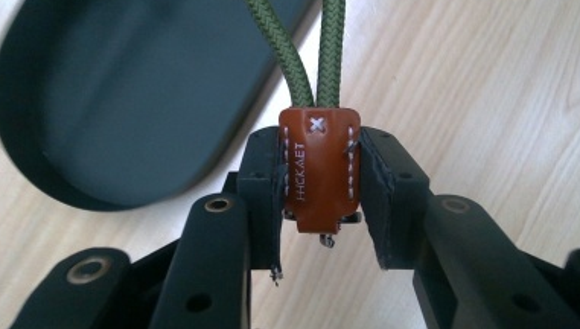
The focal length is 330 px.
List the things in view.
A dark tray, a brown leather tag on a green cord, and a black gripper are in view.
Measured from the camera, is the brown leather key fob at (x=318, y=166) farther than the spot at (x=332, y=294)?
No
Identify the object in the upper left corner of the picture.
It is a dark, shallow tray with rounded ends.
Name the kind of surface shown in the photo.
Light wood-grain surface
